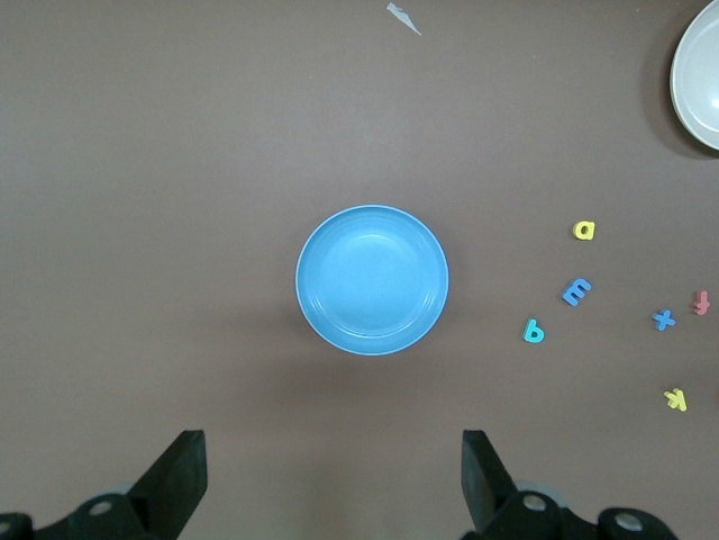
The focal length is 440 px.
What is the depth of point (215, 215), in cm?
57.1
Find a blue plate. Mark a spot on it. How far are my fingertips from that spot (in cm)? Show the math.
Where the fingertips would meet: at (335, 439), depth ≈ 16.4 cm
Blue plate: at (372, 280), depth ≈ 58.2 cm
Ahead = object depth - fingertip depth = 58.2 - 16.4 = 41.8 cm
Right of the fingertips ≈ 2.3 cm
Down from the fingertips ≈ -5.5 cm
Distance = sqrt(ahead^2 + right^2 + down^2) = sqrt(41.8^2 + 2.3^2 + (-5.5)^2) = 42.2 cm
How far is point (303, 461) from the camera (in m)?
0.624
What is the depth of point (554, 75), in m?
0.552
